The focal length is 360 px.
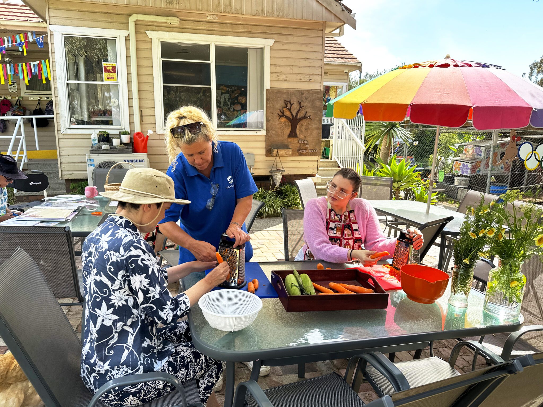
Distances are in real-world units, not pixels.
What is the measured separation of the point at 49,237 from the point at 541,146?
10394 millimetres

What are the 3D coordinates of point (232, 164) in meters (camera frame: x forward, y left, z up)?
(2.50, 0.28, 0.27)

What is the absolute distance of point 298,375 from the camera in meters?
2.63

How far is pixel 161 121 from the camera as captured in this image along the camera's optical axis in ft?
24.3

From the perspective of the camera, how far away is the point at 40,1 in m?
6.51

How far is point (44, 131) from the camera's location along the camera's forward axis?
9906mm

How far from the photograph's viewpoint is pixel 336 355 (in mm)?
1687

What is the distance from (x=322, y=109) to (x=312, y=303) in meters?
7.15

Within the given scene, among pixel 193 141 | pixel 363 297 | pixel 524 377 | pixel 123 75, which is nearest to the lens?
pixel 524 377

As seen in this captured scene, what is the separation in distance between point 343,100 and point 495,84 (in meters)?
1.33

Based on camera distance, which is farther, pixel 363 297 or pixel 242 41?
pixel 242 41

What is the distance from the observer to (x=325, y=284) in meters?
2.04

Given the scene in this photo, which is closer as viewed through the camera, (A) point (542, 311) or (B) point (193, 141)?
(B) point (193, 141)

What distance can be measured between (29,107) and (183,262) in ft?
32.9

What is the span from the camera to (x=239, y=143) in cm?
798

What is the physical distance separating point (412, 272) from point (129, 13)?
7269mm

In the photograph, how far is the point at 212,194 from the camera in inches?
94.7

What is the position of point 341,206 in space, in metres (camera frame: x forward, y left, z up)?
(2.78, -0.55, -0.02)

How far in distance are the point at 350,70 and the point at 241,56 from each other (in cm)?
529

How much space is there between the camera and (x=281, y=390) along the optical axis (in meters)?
1.81

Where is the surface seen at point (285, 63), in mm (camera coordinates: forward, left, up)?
(7930, -310, 3112)

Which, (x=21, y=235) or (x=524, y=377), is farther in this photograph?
(x=21, y=235)

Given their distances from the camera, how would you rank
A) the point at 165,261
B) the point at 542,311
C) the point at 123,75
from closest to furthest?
1. the point at 542,311
2. the point at 165,261
3. the point at 123,75
